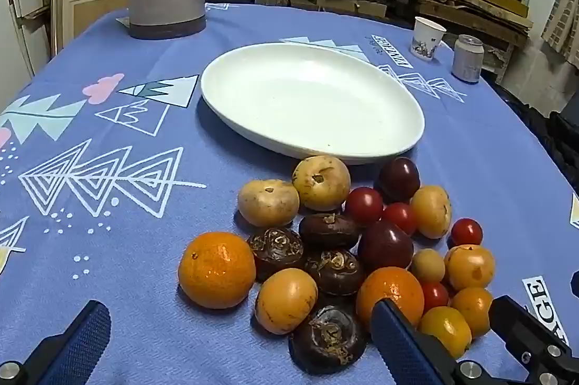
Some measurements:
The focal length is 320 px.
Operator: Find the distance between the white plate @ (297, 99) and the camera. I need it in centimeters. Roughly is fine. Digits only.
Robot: 37
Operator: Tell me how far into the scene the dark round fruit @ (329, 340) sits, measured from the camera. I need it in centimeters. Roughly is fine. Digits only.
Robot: 17
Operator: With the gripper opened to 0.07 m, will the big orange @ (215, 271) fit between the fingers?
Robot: yes
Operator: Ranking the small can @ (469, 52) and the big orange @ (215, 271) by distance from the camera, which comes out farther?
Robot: small can
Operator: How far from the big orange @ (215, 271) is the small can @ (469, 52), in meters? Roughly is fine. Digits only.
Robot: 0.64
